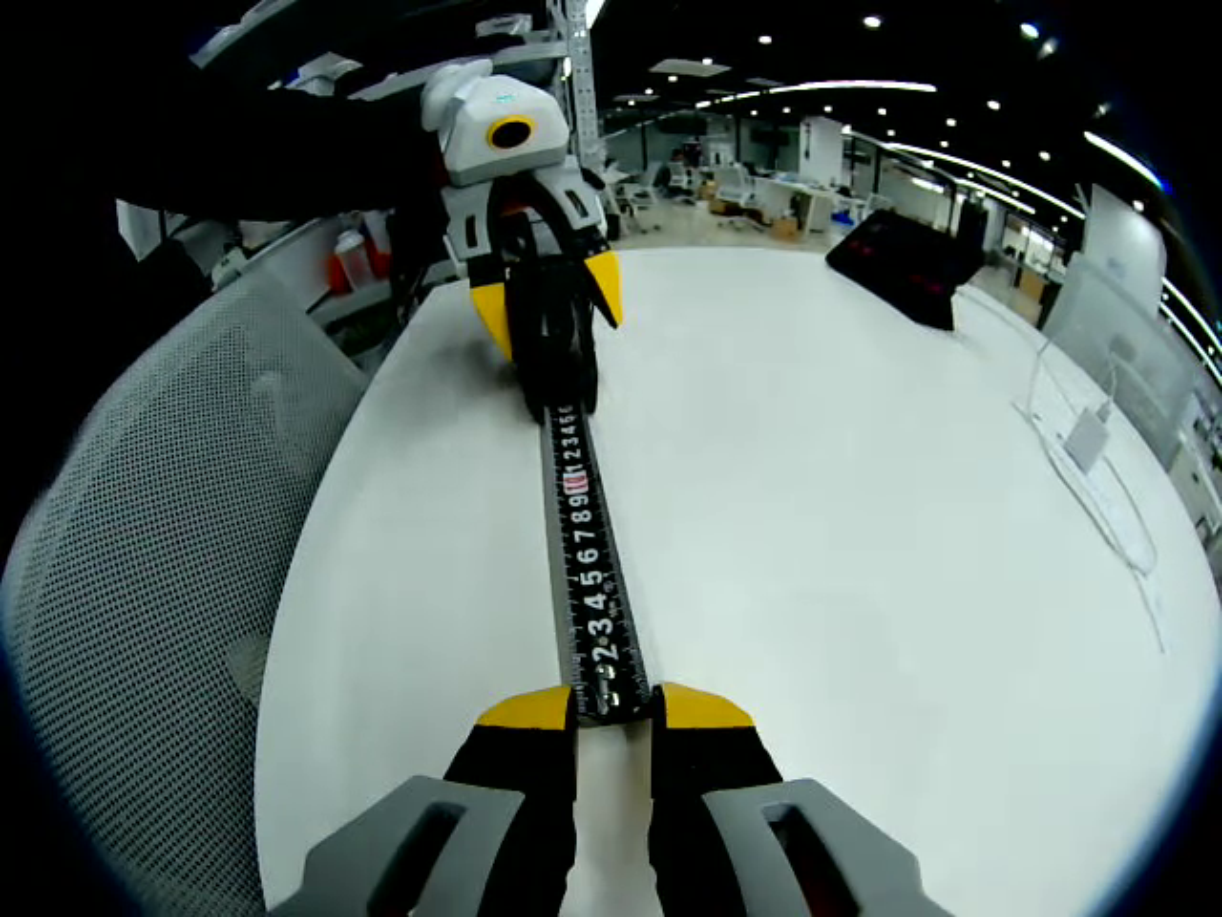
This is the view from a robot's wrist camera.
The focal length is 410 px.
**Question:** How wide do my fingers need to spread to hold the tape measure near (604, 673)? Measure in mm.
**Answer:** approx. 25 mm

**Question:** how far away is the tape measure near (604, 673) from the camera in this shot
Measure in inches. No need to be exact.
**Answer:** approx. 5 in

